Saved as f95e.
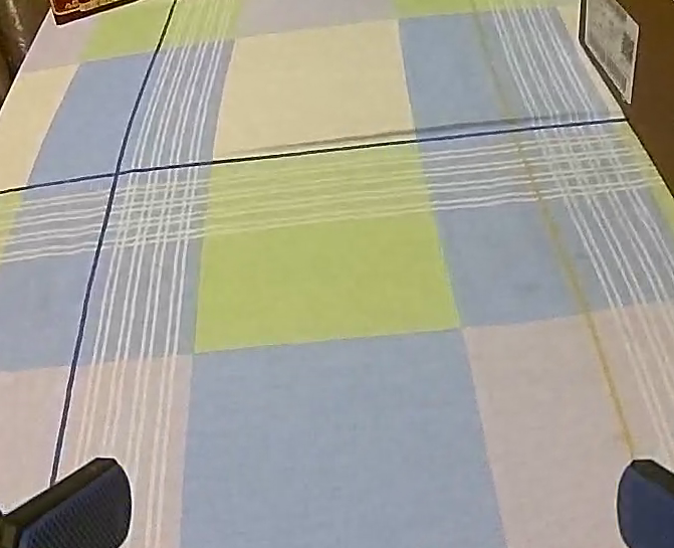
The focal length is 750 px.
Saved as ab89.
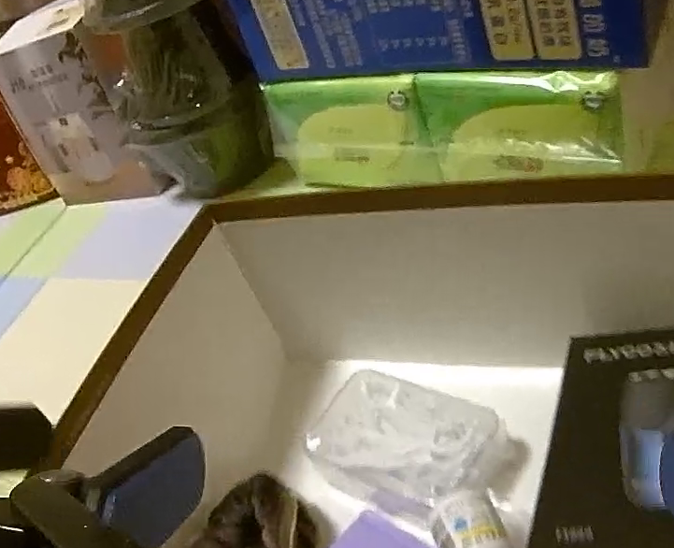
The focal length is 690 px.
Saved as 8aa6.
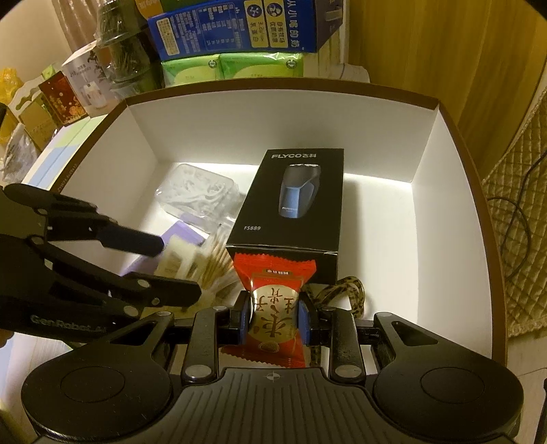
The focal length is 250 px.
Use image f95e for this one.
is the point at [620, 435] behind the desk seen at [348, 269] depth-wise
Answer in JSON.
{"result": false}
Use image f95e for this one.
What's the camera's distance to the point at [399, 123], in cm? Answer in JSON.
{"result_cm": 53.0}
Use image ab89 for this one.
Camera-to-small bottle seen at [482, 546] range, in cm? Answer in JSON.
{"result_cm": 24.2}
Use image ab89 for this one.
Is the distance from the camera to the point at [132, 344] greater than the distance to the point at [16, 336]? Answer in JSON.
{"result": false}
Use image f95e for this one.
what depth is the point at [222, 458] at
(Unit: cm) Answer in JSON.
{"result_cm": 35.9}
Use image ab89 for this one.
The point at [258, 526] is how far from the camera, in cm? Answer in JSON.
{"result_cm": 30.3}
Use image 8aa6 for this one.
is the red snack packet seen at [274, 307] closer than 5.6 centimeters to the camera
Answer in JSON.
{"result": false}
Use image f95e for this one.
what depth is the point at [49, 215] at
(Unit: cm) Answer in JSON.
{"result_cm": 50.4}
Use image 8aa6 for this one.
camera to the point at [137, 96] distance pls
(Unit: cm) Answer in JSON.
{"result_cm": 23.3}
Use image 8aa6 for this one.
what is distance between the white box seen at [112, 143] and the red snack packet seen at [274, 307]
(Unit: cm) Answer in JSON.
{"result_cm": 25.7}
